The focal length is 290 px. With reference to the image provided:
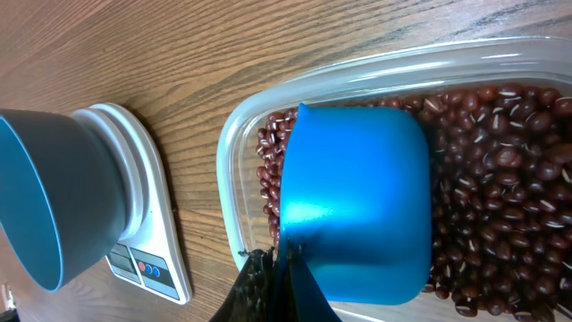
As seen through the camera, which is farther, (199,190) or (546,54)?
(199,190)

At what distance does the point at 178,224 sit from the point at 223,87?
16.1 cm

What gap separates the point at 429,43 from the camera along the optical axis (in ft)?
0.486

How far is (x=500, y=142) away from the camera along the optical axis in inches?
4.06

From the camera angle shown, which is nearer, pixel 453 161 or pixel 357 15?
pixel 453 161

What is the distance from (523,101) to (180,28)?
23.9 centimetres

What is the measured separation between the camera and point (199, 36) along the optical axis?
0.232 m

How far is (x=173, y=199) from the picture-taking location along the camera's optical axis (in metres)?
0.300

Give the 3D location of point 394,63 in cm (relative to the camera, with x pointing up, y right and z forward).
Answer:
(3.2, 3.7, 9.6)

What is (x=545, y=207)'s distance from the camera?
10.0 centimetres

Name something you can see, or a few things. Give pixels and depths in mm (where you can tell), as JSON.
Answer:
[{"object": "clear plastic tub", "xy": [241, 152]}, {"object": "beans", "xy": [500, 179], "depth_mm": 104}]

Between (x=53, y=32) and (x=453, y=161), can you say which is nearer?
(x=453, y=161)

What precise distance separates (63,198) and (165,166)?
9.5 cm

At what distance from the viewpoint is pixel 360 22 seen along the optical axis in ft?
0.538

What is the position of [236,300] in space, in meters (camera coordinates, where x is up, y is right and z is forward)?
(-0.030, -0.010, 0.062)

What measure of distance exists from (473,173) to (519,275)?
0.139 feet

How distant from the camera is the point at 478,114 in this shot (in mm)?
105

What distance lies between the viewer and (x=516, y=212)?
4.09 inches
